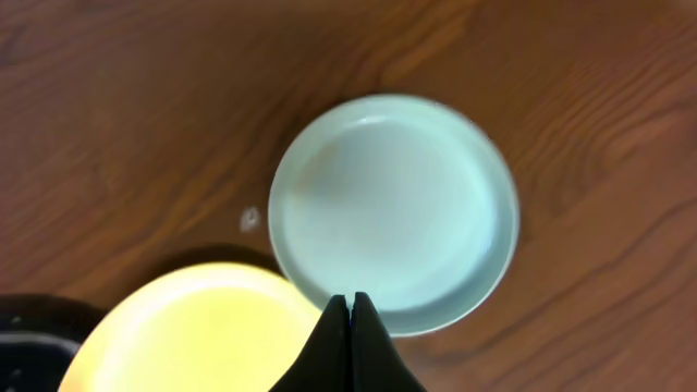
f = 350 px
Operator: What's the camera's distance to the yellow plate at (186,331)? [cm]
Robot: 27.0cm from the camera.
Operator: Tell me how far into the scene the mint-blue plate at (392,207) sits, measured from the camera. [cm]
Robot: It's about 29.1cm away.
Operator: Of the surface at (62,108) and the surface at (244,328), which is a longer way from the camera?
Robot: Farther: the surface at (62,108)
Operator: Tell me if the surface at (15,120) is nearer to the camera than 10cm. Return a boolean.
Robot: false
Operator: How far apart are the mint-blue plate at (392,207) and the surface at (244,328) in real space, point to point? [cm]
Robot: roughly 14.9cm
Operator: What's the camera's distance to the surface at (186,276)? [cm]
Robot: About 27.2cm from the camera.
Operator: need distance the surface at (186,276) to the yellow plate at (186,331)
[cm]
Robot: They're about 4.2cm apart.
